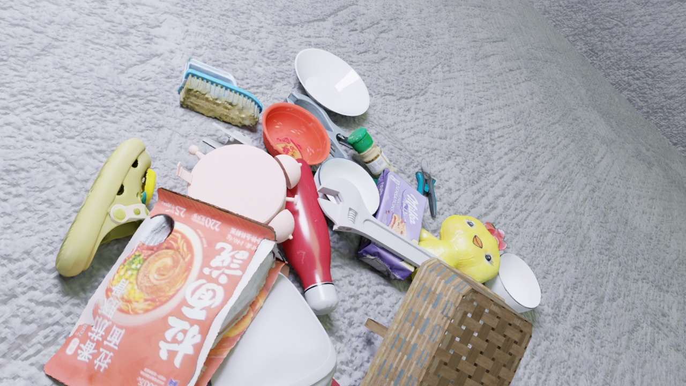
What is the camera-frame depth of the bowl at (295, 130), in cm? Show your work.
Edge pixels: (263, 138), (330, 139)
Physical size across the view ≈ 11.4 cm
Size in the image = √((330 − 263)² + (139 − 138)²) = 67 px
Focal length ≈ 490 px
Depth = focal length × physical size ÷ size in the image = 490 × 11.4 ÷ 67 = 83.4 cm
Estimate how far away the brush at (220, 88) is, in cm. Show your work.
Edge pixels: (182, 80), (262, 111)
Physical size across the view ≈ 14.0 cm
Size in the image = √((262 − 182)² + (111 − 80)²) = 86 px
Depth = focal length × physical size ÷ size in the image = 490 × 14.0 ÷ 86 = 79.8 cm
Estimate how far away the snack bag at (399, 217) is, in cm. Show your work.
Edge pixels: (407, 183), (381, 273)
Physical size across the view ≈ 16.2 cm
Size in the image = √((407 − 381)² + (273 − 183)²) = 94 px
Depth = focal length × physical size ÷ size in the image = 490 × 16.2 ÷ 94 = 84.4 cm
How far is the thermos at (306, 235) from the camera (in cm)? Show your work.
Edge pixels: (296, 159), (317, 315)
Physical size across the view ≈ 23.0 cm
Size in the image = √((317 − 296)² + (315 − 159)²) = 157 px
Depth = focal length × physical size ÷ size in the image = 490 × 23.0 ÷ 157 = 71.8 cm
